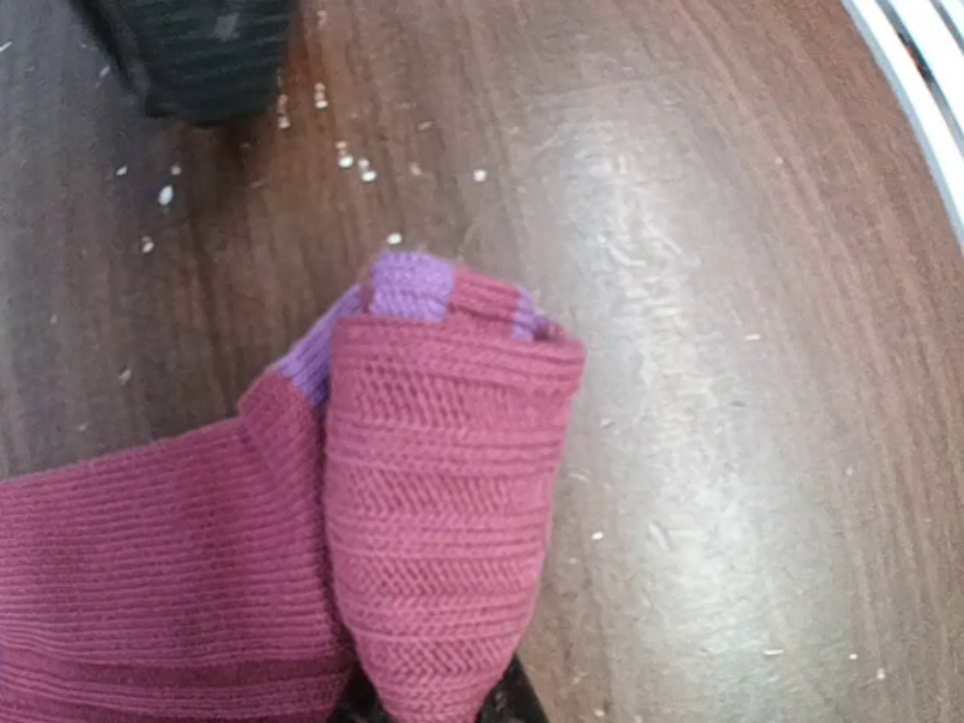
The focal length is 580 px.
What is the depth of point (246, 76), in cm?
8.0
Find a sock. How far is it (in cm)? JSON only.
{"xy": [448, 395], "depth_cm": 6.8}
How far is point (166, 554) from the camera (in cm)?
9.6
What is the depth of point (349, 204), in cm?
11.2
